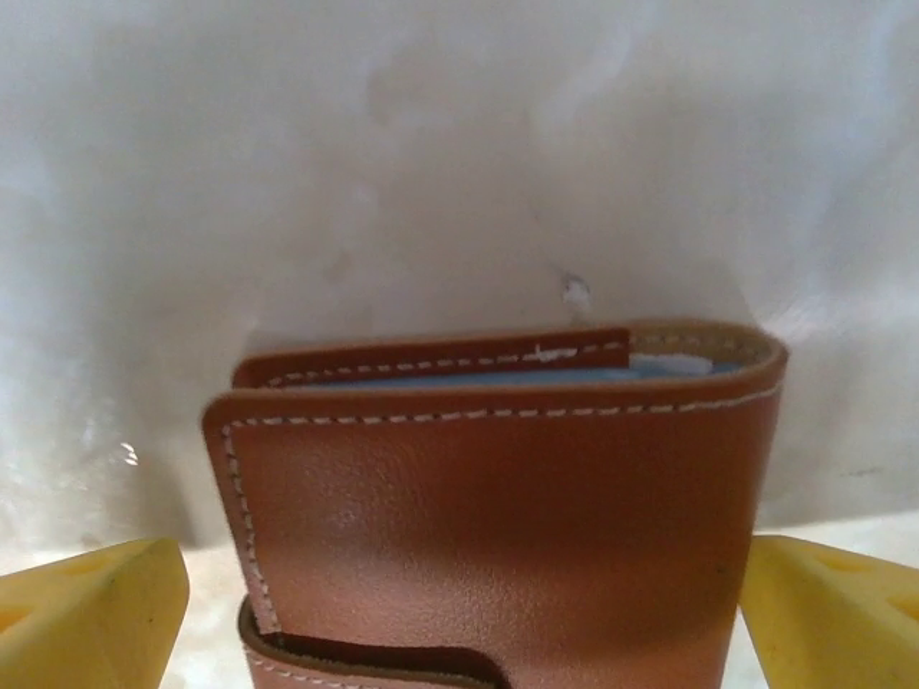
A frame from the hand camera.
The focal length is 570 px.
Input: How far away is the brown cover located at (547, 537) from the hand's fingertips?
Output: 32 millimetres
